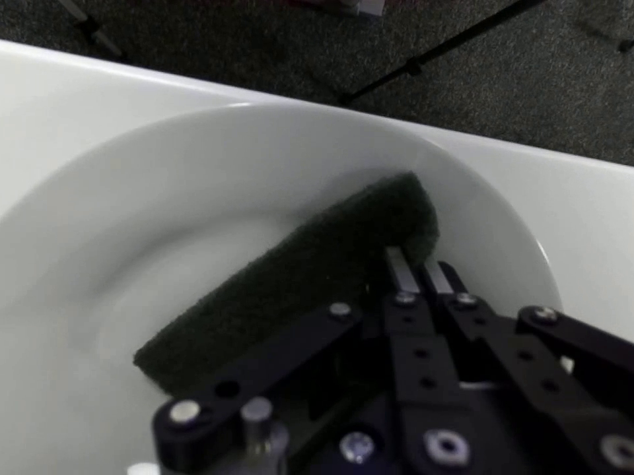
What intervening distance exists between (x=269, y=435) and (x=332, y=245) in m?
0.087

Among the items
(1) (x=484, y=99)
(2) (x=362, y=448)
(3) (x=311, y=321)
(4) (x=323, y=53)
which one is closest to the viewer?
(2) (x=362, y=448)

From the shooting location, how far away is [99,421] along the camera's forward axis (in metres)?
0.176

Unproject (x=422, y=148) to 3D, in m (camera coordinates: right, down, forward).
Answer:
(0.036, -0.030, 0.154)

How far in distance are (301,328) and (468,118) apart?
1072mm

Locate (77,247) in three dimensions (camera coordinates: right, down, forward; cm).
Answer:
(-8.0, 0.3, 14.9)

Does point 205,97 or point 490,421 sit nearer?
point 490,421

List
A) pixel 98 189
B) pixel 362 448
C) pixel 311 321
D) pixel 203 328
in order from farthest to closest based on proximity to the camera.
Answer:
pixel 203 328, pixel 98 189, pixel 311 321, pixel 362 448

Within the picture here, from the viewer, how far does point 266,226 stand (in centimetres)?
16.9

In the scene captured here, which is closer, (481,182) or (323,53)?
(481,182)

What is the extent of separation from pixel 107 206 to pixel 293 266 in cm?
6.7

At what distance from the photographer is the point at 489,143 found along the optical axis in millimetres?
180

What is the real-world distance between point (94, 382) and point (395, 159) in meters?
0.140

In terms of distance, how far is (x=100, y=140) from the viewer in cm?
15.5

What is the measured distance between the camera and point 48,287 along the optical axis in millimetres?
151

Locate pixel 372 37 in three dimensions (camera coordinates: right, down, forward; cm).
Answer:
(12.0, -43.7, 99.1)

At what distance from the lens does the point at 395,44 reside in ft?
3.292

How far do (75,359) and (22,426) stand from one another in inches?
1.20

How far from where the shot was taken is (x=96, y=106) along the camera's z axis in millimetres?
152

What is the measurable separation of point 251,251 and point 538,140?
1.133 meters

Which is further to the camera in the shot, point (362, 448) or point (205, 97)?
point (205, 97)

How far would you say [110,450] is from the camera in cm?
18.0

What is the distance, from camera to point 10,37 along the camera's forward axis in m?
0.879
